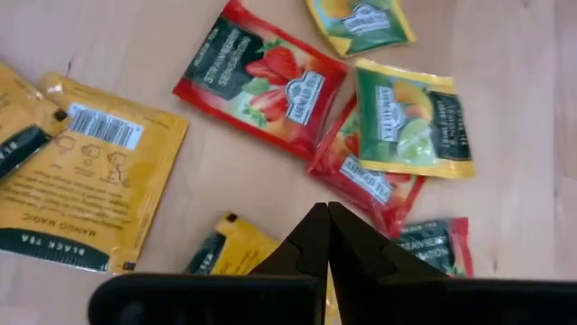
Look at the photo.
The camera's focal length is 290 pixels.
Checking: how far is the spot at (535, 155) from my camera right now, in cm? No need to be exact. 20cm
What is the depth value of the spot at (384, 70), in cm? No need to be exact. 17cm
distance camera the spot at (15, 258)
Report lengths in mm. 114mm
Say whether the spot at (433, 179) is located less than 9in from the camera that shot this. yep
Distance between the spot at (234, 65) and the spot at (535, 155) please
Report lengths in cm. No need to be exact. 21cm
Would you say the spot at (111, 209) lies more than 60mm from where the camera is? yep
